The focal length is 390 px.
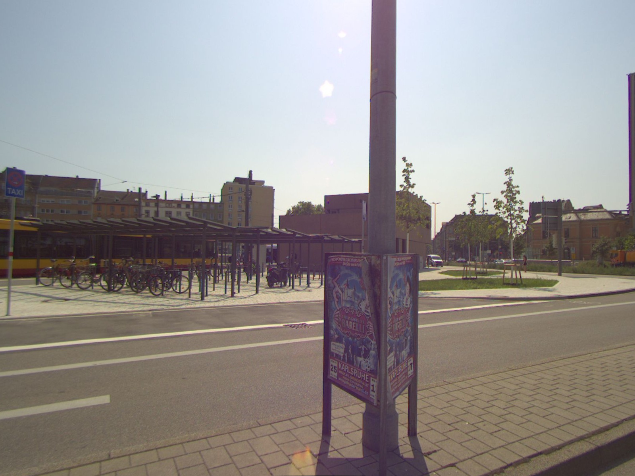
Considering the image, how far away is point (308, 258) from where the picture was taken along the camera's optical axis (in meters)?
32.6

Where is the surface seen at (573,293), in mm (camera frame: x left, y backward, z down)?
(-9323, -14058, 1946)

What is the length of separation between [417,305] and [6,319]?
31.7 feet

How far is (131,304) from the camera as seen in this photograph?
10801mm

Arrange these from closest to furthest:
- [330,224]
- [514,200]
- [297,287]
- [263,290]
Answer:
[263,290] < [297,287] < [514,200] < [330,224]

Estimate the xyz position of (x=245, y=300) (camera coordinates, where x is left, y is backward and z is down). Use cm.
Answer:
(211, -1151, 178)

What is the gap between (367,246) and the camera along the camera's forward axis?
8.65ft

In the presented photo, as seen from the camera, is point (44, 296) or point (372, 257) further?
point (44, 296)

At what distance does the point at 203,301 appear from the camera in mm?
11661

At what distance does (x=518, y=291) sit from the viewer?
46.1 ft

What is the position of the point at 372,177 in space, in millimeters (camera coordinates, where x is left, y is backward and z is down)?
(-368, -2626, -391)

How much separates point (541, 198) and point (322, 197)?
20.8 m

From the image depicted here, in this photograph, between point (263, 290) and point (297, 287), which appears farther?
point (297, 287)

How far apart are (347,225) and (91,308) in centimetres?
2290

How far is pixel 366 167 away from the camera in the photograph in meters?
2.70

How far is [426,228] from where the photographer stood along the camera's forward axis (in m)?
48.6

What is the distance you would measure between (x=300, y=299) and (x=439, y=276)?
1696 centimetres

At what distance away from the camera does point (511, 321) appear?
833 cm

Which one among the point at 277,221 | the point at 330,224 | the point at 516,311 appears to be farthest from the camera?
the point at 277,221

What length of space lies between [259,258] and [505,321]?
23967 millimetres

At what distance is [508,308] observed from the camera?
1038 cm

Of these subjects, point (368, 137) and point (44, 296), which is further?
point (44, 296)

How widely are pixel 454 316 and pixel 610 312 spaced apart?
4.03 metres
